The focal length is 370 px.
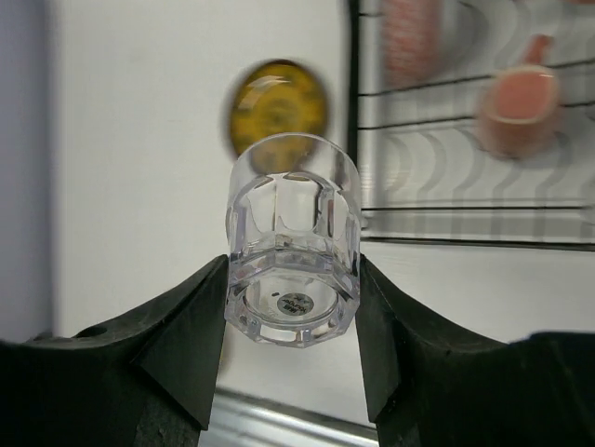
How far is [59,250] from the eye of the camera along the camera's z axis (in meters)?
0.760

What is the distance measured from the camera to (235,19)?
1.783ft

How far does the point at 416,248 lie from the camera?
41.1 cm

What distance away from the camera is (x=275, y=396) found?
49.9cm

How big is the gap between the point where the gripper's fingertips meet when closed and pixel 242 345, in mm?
421

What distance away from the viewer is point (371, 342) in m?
0.108

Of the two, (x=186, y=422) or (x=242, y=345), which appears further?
(x=242, y=345)

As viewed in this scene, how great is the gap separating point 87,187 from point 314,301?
745 mm

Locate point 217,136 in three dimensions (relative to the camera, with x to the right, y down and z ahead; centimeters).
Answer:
(-13.4, -13.0, 55.7)

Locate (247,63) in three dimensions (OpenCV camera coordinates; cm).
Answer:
(-8.3, -23.0, 53.1)

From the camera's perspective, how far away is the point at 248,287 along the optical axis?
120 mm

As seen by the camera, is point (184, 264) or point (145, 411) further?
point (184, 264)

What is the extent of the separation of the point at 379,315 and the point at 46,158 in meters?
0.870

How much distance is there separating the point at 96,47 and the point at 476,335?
0.863 m

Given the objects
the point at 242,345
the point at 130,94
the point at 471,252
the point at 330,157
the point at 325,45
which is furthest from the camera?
the point at 130,94

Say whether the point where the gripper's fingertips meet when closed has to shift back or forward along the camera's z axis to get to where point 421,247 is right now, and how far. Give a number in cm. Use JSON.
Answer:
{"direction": "forward", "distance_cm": 25.9}

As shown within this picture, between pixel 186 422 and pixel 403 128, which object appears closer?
pixel 186 422

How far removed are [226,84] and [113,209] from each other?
32.8 cm

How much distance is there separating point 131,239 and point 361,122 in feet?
1.508

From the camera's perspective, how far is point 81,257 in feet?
2.385

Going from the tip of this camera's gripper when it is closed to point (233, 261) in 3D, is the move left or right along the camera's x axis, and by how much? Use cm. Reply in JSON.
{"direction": "left", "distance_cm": 1.9}

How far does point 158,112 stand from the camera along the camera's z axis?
0.623m

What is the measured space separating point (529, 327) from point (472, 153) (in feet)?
0.599

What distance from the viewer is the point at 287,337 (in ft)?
0.421

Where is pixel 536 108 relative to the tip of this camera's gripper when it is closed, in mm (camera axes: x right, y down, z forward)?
(172, -100, 110)

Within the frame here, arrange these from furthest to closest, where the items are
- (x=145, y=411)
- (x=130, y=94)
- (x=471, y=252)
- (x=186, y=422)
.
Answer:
(x=130, y=94)
(x=471, y=252)
(x=186, y=422)
(x=145, y=411)

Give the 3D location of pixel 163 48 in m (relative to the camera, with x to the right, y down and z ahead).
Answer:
(-0.242, -0.295, 0.620)
